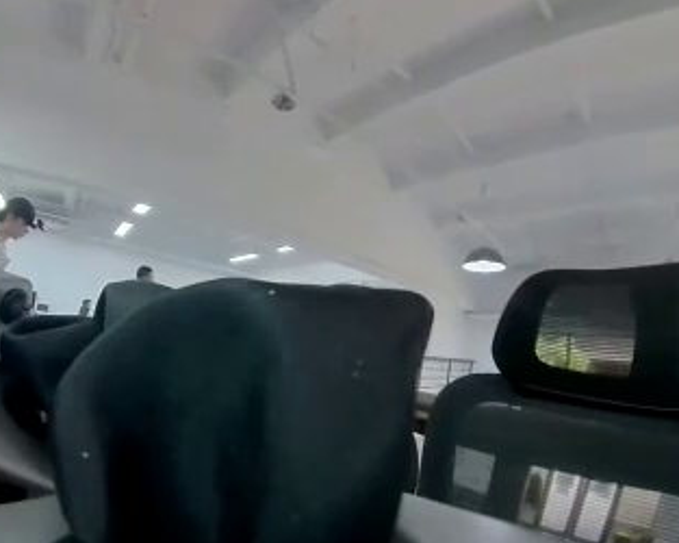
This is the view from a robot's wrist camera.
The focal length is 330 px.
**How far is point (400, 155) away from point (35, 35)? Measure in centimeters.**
439 cm

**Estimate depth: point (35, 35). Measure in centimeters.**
182 cm

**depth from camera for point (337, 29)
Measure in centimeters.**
263 cm

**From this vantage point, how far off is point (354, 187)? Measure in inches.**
185 in

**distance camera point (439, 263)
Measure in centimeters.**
626 cm

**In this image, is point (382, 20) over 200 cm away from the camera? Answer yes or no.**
yes

